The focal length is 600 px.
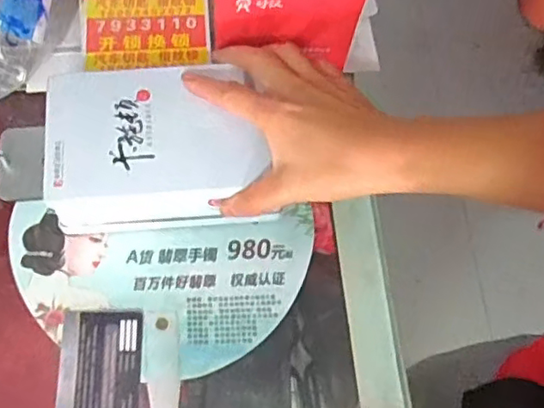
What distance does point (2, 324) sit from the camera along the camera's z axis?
1.627 ft

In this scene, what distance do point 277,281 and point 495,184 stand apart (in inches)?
6.03

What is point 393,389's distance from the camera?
40.2 cm

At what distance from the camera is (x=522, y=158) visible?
347mm

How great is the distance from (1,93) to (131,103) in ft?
0.44

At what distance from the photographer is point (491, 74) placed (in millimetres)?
1945

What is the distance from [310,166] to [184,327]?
137 millimetres

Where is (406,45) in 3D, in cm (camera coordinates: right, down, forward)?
(40.4, -48.1, 192.0)

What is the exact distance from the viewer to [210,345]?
1.298 feet

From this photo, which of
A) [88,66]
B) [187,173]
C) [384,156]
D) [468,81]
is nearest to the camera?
[384,156]

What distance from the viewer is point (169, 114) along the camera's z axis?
40.8 cm

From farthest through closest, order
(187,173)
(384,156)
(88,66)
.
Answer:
(88,66)
(187,173)
(384,156)

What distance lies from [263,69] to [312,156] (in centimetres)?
6.8

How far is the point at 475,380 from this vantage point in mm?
525

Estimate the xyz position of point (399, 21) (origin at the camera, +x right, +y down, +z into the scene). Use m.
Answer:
(0.375, -0.540, 1.879)

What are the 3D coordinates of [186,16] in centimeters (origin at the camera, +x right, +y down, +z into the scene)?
(-6.9, -14.8, 48.3)

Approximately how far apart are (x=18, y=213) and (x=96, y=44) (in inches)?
5.75

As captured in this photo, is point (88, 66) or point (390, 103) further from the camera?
point (390, 103)

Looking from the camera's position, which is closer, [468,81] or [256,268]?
[256,268]

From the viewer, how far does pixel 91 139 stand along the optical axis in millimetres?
392

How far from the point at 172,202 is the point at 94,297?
85 mm

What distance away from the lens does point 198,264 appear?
0.42m

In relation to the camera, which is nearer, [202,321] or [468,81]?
[202,321]
